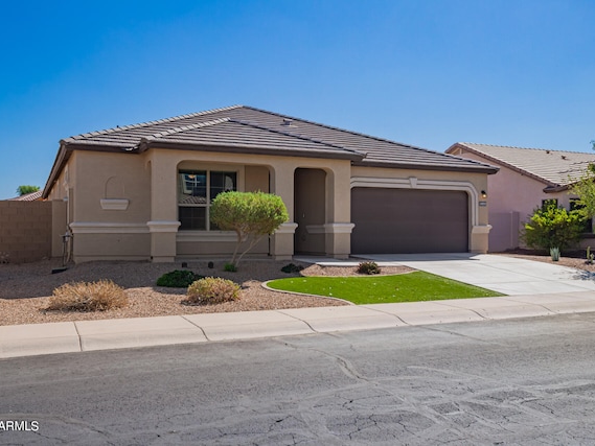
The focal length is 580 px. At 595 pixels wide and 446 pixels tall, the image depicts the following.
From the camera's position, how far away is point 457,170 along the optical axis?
21676mm

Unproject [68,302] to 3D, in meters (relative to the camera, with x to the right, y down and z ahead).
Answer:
(-4.15, 1.44, 10.59)

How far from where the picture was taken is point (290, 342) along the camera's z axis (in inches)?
345

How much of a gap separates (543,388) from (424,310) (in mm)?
5148

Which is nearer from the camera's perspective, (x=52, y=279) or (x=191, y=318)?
(x=191, y=318)

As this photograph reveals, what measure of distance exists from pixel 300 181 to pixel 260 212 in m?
7.03

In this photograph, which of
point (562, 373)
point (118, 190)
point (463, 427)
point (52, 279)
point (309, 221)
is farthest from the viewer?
point (309, 221)

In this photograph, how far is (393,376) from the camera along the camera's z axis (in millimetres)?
6644

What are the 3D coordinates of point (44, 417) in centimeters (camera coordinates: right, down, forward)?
(-224, 172, 516)

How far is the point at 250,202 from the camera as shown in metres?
14.2

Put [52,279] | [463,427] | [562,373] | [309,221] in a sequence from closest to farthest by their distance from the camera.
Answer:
[463,427]
[562,373]
[52,279]
[309,221]

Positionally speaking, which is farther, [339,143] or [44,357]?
[339,143]

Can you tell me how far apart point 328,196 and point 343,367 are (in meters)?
12.0

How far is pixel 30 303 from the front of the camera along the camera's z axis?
37.4 feet

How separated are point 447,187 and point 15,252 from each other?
1561cm

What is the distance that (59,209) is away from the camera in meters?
20.6

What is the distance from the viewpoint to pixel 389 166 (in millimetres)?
20501

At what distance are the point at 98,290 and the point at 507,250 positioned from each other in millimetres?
21560

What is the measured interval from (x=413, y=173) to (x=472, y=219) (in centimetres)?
304

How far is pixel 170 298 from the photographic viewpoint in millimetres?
12098

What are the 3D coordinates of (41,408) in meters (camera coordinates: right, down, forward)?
(-2.36, 1.72, 5.39)

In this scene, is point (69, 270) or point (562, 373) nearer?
point (562, 373)

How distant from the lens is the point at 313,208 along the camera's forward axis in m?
20.3
